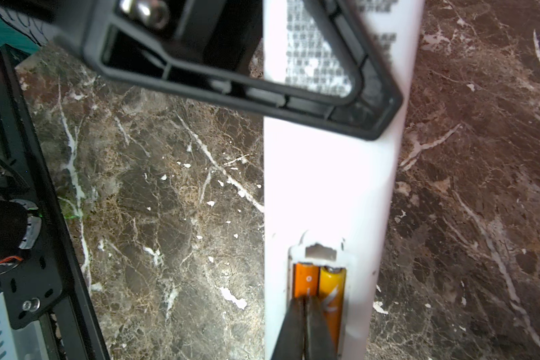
In the wrist camera image, the vertical offset of the remote control near (x=330, y=187) from the gripper's pointing line is 51 mm up.
Looking down the gripper's axis, the fingertips are behind the remote control near (x=330, y=187) by 5 mm.
Measured sideways from the fingers, the position of the remote control near (x=330, y=187) is 11 mm to the right.
